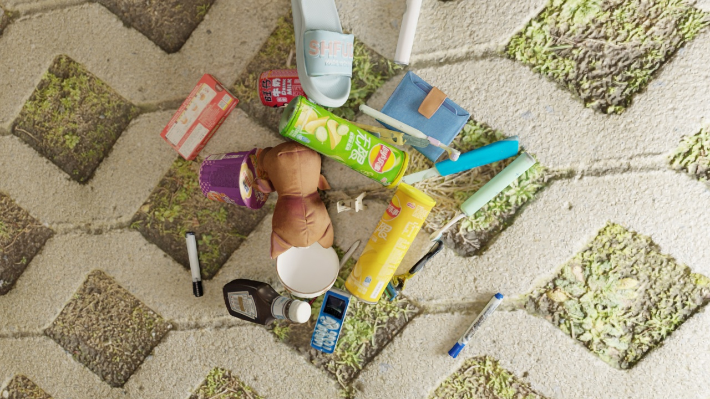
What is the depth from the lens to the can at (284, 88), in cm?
89.6
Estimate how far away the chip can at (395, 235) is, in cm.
89.4
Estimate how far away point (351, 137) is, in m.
0.807
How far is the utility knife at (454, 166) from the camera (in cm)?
87.8
